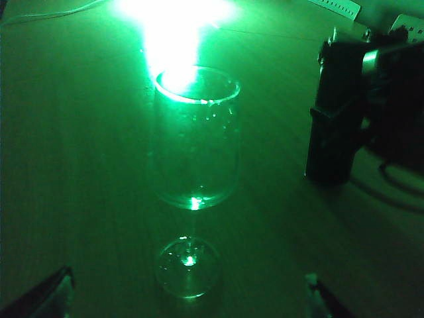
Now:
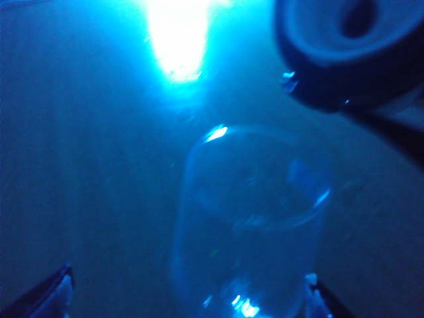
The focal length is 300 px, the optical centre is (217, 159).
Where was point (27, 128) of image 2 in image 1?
[34, 113]
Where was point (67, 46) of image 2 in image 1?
[72, 52]
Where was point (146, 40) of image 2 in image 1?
[141, 51]
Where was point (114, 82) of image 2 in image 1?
[111, 82]
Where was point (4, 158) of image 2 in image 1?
[14, 133]
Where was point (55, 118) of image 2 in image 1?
[59, 106]
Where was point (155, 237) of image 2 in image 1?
[139, 194]
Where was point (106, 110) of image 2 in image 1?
[104, 102]
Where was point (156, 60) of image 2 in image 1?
[149, 67]
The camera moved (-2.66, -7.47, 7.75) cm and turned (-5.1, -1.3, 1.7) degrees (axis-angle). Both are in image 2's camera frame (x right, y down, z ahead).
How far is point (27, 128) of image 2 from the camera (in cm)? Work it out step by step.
Same point in image 1: (34, 113)
Lens distortion: small
Corrected for the turn = (34, 113) rotated by (5.1, 1.3, -1.7) degrees = (39, 91)
Parallax in y = 91 - 128 = -37 px
Pixels from centre = 91 - 159 = -68 px
Depth = (focal length * move down - pixels from centre * move ahead) / parallax = (300 * (-7.47) - (-68) * 7.75) / (-37) = (-2241 - (-527)) / (-37) = -1714 / (-37) = 46.3 cm
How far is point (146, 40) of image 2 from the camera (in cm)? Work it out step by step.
Same point in image 1: (141, 51)
Lens distortion: small
Corrected for the turn = (141, 51) rotated by (5.1, 1.3, -1.7) degrees = (142, 23)
Parallax in y = 23 - 40 = -17 px
Pixels from centre = 23 - 159 = -136 px
Depth = (focal length * move down - pixels from centre * move ahead) / parallax = (300 * (-7.47) - (-136) * 7.75) / (-17) = (-2241 - (-1054)) / (-17) = -1187 / (-17) = 69.8 cm
